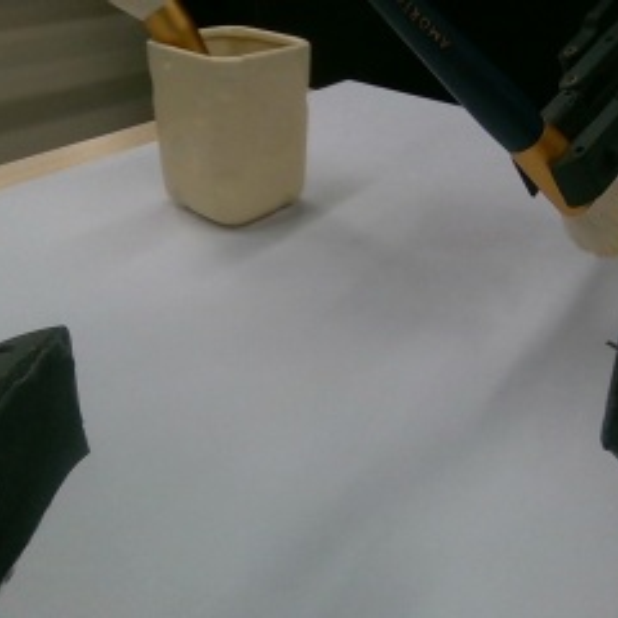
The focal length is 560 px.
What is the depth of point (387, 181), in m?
0.443
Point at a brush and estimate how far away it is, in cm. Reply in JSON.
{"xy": [598, 222], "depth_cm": 23.3}
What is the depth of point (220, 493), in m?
0.211
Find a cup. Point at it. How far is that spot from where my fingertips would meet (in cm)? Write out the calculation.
Where the fingertips would meet: pixel (334, 346), depth ~ 11.4 cm
Cup: pixel (230, 93), depth ~ 31.9 cm
Ahead = object depth - fingertip depth = 31.9 - 11.4 = 20.5 cm
Right of the fingertips ~ -4.2 cm
Down from the fingertips ~ -13.1 cm
Distance = sqrt(ahead**2 + right**2 + down**2) = sqrt(20.5**2 + (-4.2)**2 + (-13.1)**2) = 24.7 cm
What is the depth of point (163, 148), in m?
0.370
